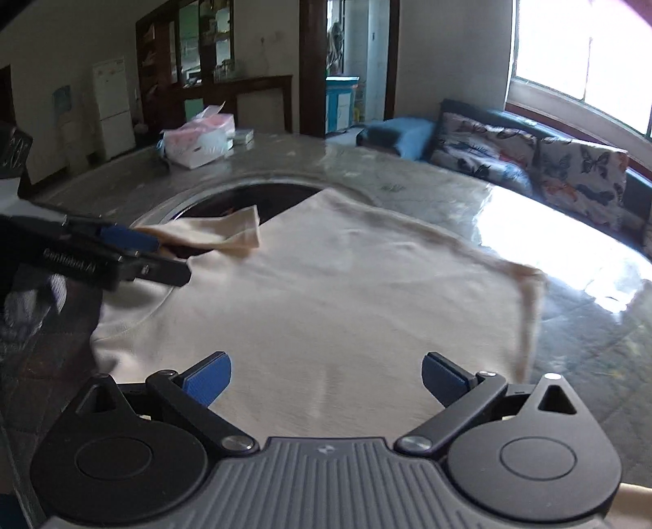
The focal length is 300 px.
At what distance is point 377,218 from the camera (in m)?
0.325

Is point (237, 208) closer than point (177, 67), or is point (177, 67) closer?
point (237, 208)

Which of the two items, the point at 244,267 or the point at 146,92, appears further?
the point at 146,92

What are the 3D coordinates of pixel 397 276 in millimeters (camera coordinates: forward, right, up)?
(246, 59, 5)

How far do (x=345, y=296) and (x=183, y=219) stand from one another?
20.3cm

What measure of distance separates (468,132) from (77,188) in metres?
1.790

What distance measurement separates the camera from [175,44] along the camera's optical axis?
2716 mm

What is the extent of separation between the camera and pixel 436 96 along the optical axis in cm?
161.5

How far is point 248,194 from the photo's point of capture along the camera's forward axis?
0.389 m

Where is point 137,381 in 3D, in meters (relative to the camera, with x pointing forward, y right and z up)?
(0.155, -0.118, -0.062)

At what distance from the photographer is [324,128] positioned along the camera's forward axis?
2469mm

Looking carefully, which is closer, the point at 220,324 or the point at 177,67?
the point at 220,324

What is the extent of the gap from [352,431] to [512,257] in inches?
9.95

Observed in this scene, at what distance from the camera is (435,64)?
4.890ft

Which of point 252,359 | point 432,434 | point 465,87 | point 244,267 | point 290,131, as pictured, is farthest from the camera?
point 290,131

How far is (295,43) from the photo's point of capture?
1.873 meters

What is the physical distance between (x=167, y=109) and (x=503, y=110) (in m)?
3.741

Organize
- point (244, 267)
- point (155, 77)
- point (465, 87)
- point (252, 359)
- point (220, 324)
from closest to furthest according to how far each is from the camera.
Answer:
1. point (252, 359)
2. point (220, 324)
3. point (244, 267)
4. point (465, 87)
5. point (155, 77)

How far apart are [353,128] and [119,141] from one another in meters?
3.063

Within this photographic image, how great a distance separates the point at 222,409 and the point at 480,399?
13.4cm

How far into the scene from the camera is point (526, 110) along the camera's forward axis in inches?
59.40

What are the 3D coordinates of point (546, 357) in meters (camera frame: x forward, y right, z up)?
(0.182, 0.168, -0.057)

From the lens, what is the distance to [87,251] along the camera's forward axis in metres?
0.130
